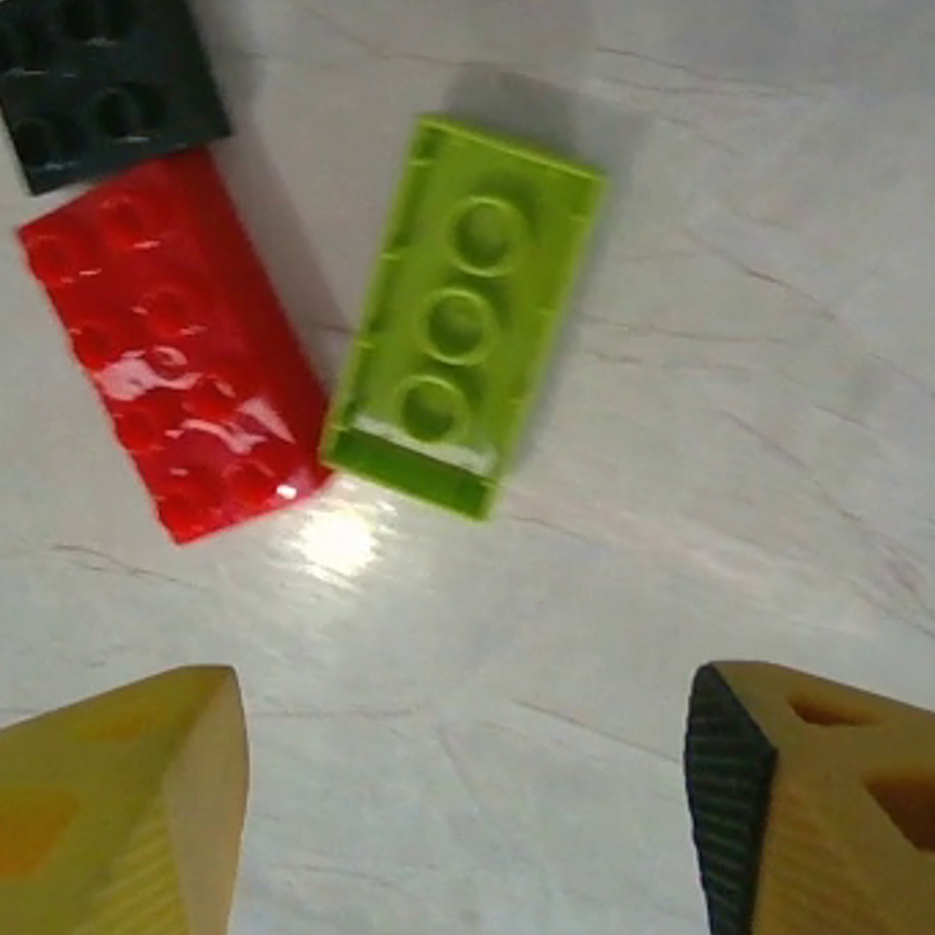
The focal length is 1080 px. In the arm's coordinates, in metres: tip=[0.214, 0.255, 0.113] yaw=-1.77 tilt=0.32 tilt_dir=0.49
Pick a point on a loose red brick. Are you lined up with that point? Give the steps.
Loose red brick: at (171, 341)
Where the gripper would land: (584, 395)
Error right in the image ≈ -0.067 m
Error up in the image ≈ 0.012 m
Image right, in the arm's axes = (cos(yaw), sin(yaw)) = (cos(-1.77), sin(-1.77)) = (-0.198, -0.980)
Image up, in the arm's axes = (-sin(yaw), cos(yaw)) = (0.980, -0.198)
Move = error right × image right + error up × image up = -0.067 × (-0.198, -0.980) + 0.012 × (0.980, -0.198) = (0.025, 0.063) m
New position = tip + move = (0.214, 0.255) + (0.025, 0.063) = (0.239, 0.318) m
Length of the move = √(0.025² + 0.063²) = 0.068 m
Lined up (within 0.02 m)? 0.068 ≥ 0.02, so no
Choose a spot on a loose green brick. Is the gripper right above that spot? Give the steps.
Loose green brick: at (464, 313)
Where the gripper would land: (584, 395)
Error right in the image ≈ -0.019 m
Error up in the image ≈ 0.017 m
Image right, in the arm's axes = (cos(yaw), sin(yaw)) = (cos(-1.77), sin(-1.77)) = (-0.198, -0.980)
Image up, in the arm's axes = (-sin(yaw), cos(yaw)) = (0.980, -0.198)
Move = error right × image right + error up × image up = -0.019 × (-0.198, -0.980) + 0.017 × (0.980, -0.198) = (0.020, 0.015) m
New position = tip + move = (0.214, 0.255) + (0.020, 0.015) = (0.234, 0.270) m
Length of the move = √(0.020² + 0.015²) = 0.025 m
Lined up (within 0.02 m)? 0.025 ≥ 0.02, so no
